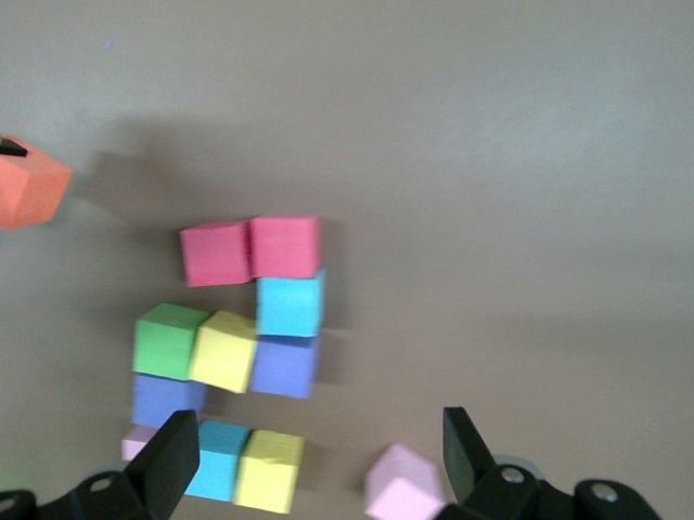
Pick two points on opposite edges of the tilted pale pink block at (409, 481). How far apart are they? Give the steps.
Actual size ≈ 9.4 cm
Endpoints: (364, 481), (440, 481)
Apparent size = 440 - 364 = 76 px
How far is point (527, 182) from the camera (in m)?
0.453
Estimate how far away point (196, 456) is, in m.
0.148
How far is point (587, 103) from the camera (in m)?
0.435
